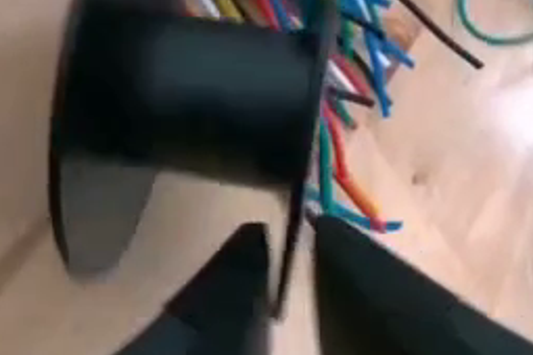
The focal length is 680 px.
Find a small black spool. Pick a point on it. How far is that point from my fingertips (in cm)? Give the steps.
Where the fingertips would meet: at (287, 249), depth ≈ 11.0 cm
Small black spool: at (189, 92), depth ≈ 10.0 cm
Ahead = object depth - fingertip depth = 10.0 - 11.0 = -1.0 cm
Right of the fingertips ≈ -1.5 cm
Down from the fingertips ≈ -2.5 cm
Total distance = √(ahead² + right² + down²) = √((-1.0)² + (-1.5)² + (-2.5)²) = 3.1 cm
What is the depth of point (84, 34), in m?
0.092
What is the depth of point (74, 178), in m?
0.094
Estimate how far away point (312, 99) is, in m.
0.098
